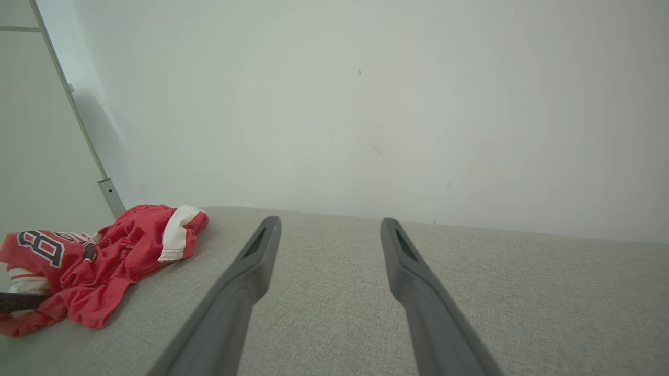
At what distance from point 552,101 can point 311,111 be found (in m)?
0.457

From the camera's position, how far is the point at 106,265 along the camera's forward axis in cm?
32.6

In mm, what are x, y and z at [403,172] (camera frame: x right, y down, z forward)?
(152, -77, 569)

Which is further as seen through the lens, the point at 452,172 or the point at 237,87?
the point at 237,87

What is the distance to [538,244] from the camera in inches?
11.80

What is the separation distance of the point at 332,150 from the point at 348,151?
4.3 cm

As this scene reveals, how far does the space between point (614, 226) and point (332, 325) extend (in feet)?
1.819

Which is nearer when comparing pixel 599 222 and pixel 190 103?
pixel 599 222

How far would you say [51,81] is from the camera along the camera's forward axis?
0.744 meters

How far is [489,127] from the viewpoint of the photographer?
1.533 ft

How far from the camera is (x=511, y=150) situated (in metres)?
0.467

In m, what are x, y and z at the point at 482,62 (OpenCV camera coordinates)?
(0.253, -0.249, 0.434)

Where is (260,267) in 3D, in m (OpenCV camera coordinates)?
(-0.025, 0.020, 0.086)

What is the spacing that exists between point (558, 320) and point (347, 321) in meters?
0.172

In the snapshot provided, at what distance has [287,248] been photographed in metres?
0.350

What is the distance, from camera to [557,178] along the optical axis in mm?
453

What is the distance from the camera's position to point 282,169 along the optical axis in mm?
705

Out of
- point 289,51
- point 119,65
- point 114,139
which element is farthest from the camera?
point 114,139

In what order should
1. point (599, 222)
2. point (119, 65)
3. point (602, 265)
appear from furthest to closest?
point (119, 65), point (599, 222), point (602, 265)

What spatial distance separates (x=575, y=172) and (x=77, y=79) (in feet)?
5.120

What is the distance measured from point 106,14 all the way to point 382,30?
0.870m

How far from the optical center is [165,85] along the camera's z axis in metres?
0.764

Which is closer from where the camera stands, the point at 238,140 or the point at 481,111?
the point at 481,111
